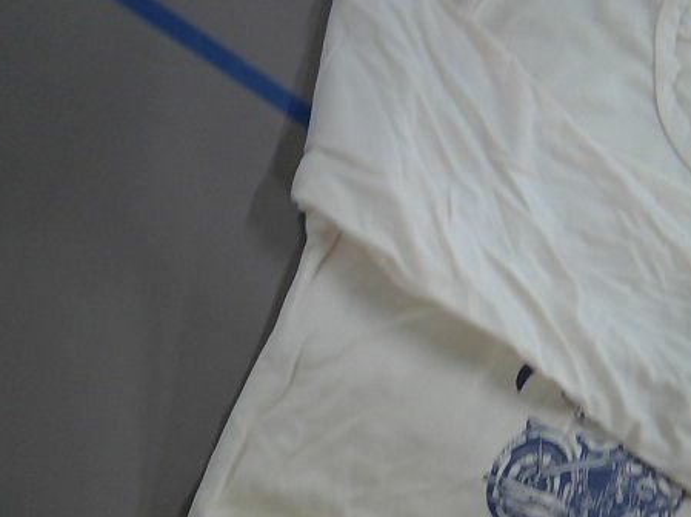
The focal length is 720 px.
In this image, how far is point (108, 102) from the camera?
0.303m

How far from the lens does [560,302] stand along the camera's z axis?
357 millimetres

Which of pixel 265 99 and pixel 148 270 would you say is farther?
pixel 265 99

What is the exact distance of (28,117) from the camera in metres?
0.292

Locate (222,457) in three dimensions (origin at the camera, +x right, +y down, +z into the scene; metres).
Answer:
(-0.053, 0.085, 0.302)

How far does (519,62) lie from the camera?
1.223ft

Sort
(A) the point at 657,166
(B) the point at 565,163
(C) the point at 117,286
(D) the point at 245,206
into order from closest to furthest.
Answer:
(C) the point at 117,286
(D) the point at 245,206
(B) the point at 565,163
(A) the point at 657,166

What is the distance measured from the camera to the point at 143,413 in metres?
0.294

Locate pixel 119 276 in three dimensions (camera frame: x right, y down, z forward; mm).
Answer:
(-94, 7, 297)

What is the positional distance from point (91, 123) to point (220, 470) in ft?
0.508

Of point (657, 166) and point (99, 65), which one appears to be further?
point (657, 166)

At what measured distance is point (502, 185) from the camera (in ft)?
1.174

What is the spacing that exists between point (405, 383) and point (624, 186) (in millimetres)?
162

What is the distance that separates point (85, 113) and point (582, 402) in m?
0.268

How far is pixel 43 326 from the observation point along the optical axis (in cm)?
28.5

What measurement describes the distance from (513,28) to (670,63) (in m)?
0.102

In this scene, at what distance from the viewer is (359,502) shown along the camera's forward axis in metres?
0.319

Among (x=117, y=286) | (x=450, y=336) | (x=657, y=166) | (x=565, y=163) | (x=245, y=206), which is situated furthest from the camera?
(x=657, y=166)

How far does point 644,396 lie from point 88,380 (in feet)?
0.902

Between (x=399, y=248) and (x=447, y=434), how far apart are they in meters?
0.092

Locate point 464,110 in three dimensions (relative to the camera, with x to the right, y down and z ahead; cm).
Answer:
(5.8, -7.3, 35.6)

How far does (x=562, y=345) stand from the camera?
35.1 centimetres

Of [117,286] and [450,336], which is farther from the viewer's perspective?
[450,336]
